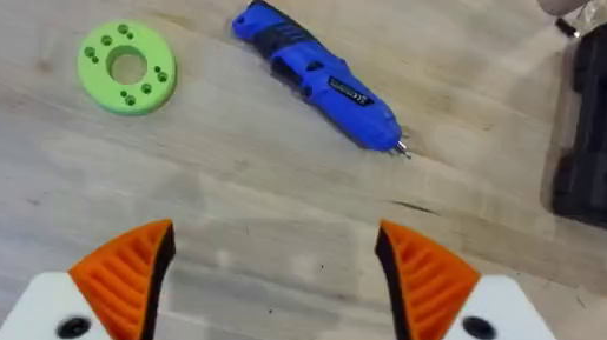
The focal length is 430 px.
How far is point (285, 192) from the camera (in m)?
0.47
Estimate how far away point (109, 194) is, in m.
0.44
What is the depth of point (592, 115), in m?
0.51
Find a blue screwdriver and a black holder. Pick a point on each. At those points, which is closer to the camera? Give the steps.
Blue screwdriver: pixel (320, 75), depth ≈ 43.7 cm
Black holder: pixel (602, 131), depth ≈ 50.8 cm
Comparison: 43.7 < 50.8
Answer: blue screwdriver
